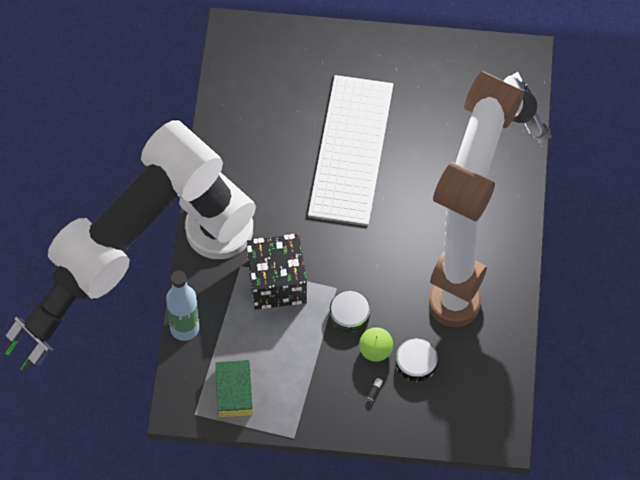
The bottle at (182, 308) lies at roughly 4.22 meters from the camera.
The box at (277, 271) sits 4.32 meters from the camera.
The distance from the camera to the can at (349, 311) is 4.34 meters.
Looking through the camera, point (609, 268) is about 5.15 meters away.
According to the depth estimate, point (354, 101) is 4.60 meters from the camera.
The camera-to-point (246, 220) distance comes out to 4.38 meters.
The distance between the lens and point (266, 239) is 4.35 meters.
